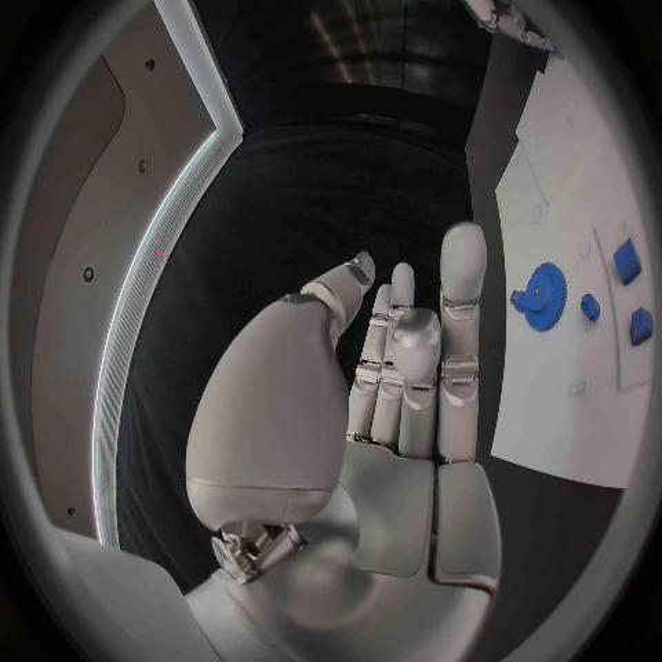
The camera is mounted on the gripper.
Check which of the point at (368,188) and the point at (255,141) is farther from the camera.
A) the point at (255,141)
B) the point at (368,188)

A)

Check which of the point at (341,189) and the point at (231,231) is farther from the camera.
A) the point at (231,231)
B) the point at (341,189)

A)

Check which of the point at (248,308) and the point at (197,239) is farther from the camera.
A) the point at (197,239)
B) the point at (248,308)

A)

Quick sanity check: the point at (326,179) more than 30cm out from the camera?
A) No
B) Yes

B)

